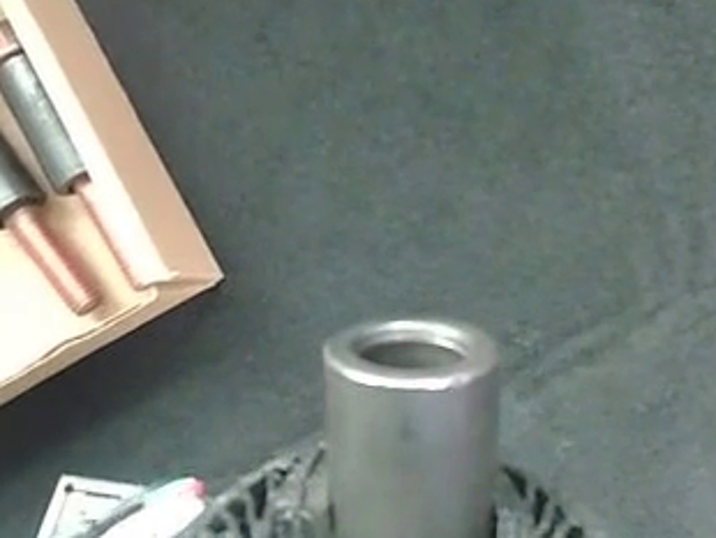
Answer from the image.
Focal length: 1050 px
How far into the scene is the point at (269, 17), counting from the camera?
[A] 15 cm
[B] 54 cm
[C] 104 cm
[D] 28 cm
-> D
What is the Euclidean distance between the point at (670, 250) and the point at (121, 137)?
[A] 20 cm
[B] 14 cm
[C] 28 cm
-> B
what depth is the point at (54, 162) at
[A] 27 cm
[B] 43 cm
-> A
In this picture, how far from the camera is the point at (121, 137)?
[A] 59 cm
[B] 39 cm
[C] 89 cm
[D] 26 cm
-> D
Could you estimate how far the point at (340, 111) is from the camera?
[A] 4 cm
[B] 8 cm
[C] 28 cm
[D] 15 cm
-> C
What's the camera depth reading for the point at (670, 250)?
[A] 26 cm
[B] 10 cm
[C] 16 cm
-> A
